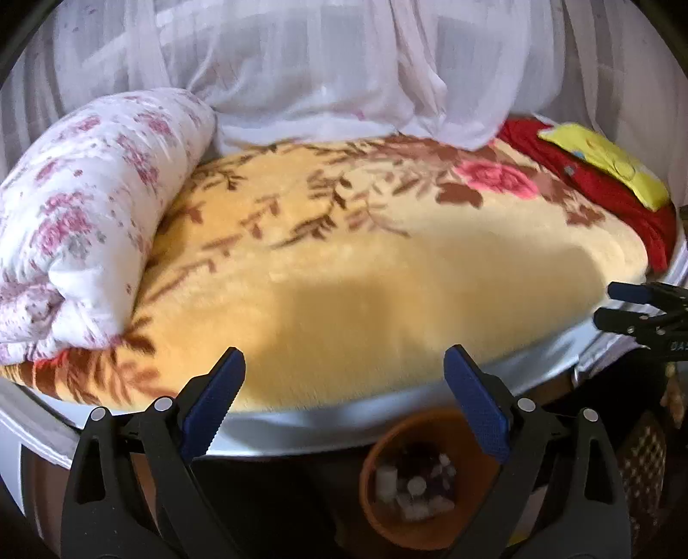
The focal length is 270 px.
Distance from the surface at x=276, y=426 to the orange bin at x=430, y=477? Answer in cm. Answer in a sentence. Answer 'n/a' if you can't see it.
The actual distance between the orange bin at x=430, y=477 and the surface at x=276, y=426 is close to 36.5 cm.
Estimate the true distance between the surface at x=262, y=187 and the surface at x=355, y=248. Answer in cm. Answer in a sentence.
The Euclidean distance from the surface at x=262, y=187 to the surface at x=355, y=248 measures 25.8 cm.
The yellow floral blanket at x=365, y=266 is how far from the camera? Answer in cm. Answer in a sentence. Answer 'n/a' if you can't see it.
The depth at the yellow floral blanket at x=365, y=266 is 26.2 cm.
